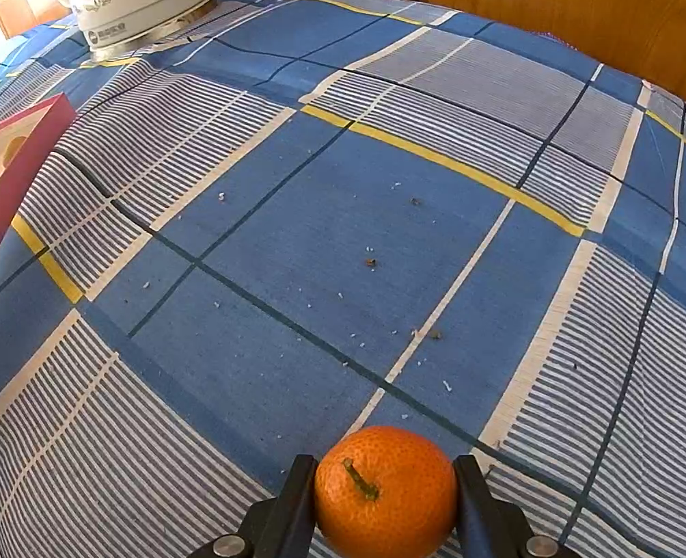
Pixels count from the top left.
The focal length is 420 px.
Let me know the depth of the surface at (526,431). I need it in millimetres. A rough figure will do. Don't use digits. one hundred twenty-two millimetres
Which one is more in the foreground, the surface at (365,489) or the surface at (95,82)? the surface at (365,489)
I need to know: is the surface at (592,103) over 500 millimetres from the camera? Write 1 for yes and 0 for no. 0
